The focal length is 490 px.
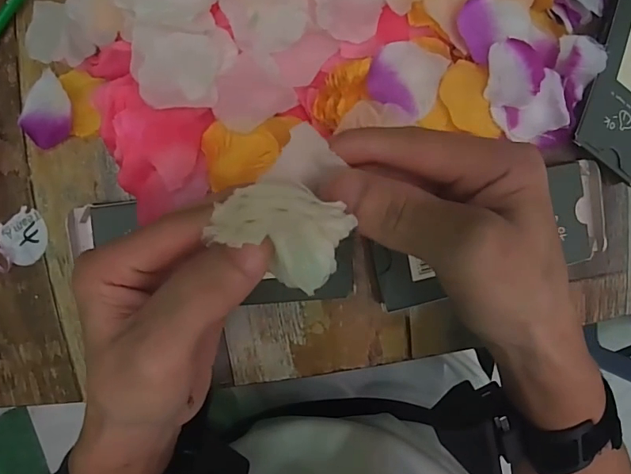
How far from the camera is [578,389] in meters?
0.188

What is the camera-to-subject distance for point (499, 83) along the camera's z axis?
254 mm

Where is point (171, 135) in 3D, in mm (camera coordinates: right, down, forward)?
(-75, -54, 245)

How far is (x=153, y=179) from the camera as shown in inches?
9.99

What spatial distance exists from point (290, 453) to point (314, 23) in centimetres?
25.3

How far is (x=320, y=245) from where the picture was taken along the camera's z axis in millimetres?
164

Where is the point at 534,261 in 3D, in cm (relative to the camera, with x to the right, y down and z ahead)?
(7.7, 0.7, 15.9)

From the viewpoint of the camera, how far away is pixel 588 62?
256 mm

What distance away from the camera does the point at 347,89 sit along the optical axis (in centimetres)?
25.6

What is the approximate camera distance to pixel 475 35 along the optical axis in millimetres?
249

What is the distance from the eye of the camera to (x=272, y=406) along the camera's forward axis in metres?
0.366

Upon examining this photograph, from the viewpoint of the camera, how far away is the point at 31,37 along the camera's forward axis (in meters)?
0.255

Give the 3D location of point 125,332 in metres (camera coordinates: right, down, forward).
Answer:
(-0.069, 0.034, 0.165)
